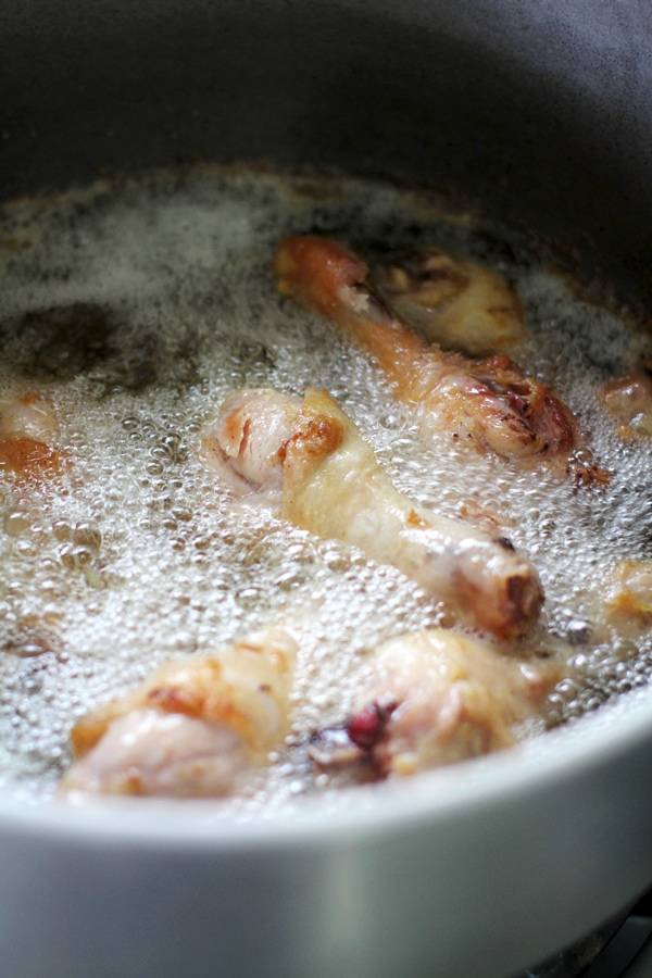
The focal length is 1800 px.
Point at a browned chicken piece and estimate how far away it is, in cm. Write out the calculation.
Location: (366, 506)
Edge pixels: (223, 409), (536, 617)
Apparent size = √((536 − 223)² + (617 − 409)²) = 376 px
Real size ≈ 10.5 cm
Distance from the camera = focal length × real size / apparent size = 1800 × 10.5 / 376 = 50.3 cm
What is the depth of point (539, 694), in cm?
47.2
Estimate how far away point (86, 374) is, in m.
0.574
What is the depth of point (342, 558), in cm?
50.3
